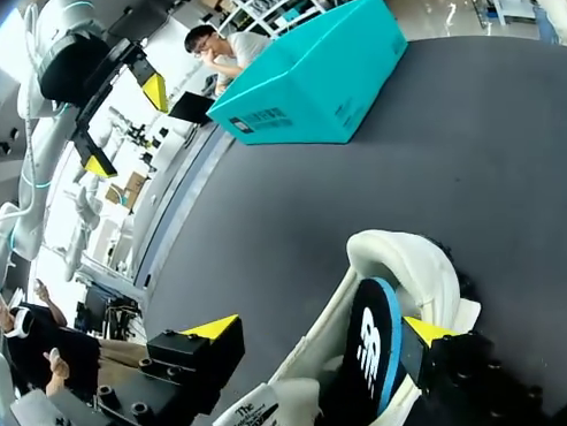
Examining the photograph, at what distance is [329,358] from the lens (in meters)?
0.14

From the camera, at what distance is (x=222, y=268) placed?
0.42m

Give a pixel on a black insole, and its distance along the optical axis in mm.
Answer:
(370, 351), 104 mm

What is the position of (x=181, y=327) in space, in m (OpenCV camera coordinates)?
(-0.231, 0.238, 0.449)

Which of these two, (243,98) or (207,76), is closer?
(243,98)

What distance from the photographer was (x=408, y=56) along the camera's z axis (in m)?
0.35

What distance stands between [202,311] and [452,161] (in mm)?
455

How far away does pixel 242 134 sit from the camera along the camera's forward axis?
554mm

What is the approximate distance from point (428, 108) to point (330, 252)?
0.23 meters

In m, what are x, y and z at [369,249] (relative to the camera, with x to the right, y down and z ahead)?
(0.041, 0.017, 0.111)

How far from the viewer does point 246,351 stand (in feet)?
0.94

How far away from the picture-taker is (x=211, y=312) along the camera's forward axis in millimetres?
388

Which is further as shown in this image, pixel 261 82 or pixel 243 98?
pixel 261 82

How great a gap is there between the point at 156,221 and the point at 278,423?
1.17 m

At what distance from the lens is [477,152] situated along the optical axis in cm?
18.8

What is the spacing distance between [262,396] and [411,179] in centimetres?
24.5

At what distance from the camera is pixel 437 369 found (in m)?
0.06

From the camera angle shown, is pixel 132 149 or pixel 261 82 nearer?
pixel 261 82
